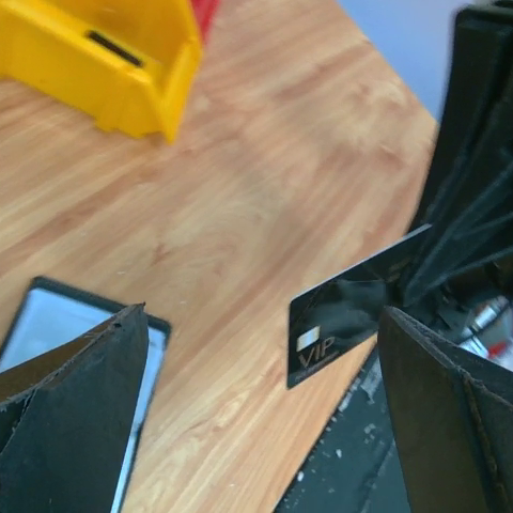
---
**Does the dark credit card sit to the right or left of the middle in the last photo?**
Right

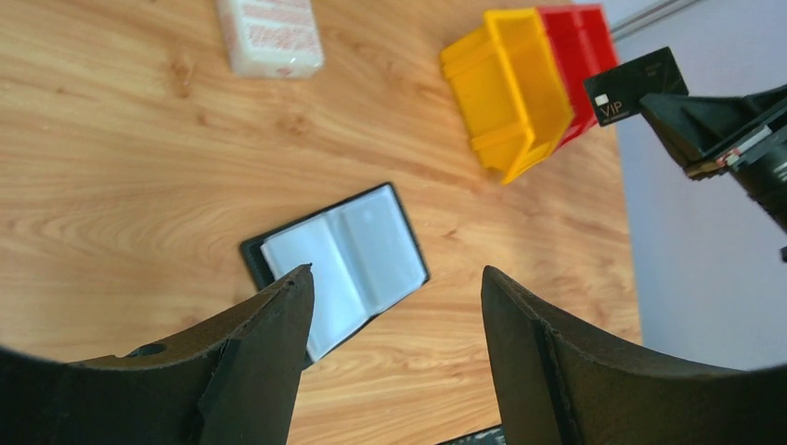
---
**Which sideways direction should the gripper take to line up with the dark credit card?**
Right

